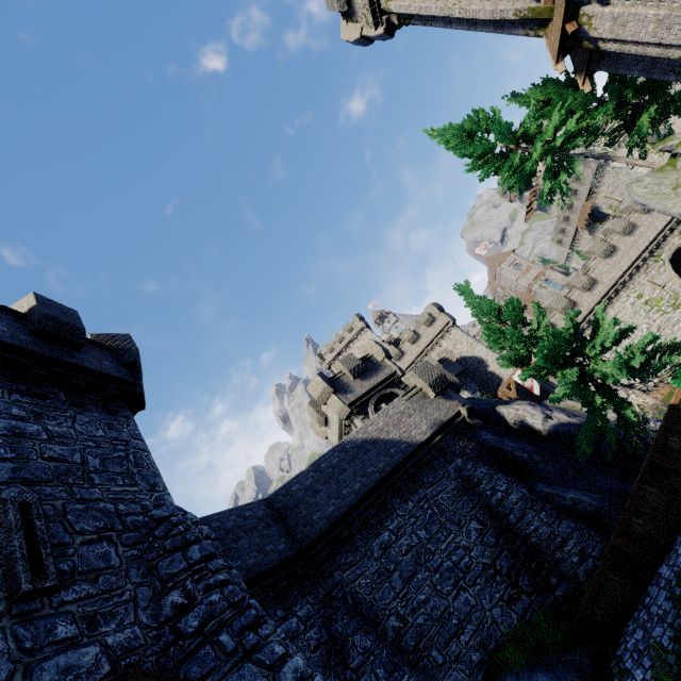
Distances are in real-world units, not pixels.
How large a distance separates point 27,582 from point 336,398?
18.3m

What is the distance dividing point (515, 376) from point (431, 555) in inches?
951

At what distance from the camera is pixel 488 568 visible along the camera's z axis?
1330 cm

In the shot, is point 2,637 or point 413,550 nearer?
point 2,637

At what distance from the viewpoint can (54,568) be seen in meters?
5.65

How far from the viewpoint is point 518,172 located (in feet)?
62.8

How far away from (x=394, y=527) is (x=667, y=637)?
27.5ft

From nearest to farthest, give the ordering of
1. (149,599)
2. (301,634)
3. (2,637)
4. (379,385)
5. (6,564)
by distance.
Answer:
(2,637) < (6,564) < (149,599) < (301,634) < (379,385)

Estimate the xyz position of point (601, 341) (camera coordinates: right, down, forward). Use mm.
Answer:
(9818, 20, 12797)

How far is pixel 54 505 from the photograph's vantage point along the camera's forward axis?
21.7ft

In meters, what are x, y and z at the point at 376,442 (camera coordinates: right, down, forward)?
(1.71, 4.89, 16.38)

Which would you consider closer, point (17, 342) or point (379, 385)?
point (17, 342)

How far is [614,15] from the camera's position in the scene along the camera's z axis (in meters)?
12.9

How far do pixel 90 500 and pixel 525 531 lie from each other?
14.9 meters

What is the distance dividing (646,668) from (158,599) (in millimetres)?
10858

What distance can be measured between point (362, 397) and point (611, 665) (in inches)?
632

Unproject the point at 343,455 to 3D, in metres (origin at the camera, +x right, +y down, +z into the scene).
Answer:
(0.12, 5.37, 15.85)

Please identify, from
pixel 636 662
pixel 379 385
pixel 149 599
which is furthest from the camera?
pixel 379 385

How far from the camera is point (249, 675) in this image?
595 centimetres

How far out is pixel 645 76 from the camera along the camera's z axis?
16.2 metres

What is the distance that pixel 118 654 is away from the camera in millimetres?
5426

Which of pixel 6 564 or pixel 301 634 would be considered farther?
pixel 301 634

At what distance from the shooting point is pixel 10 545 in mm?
5473
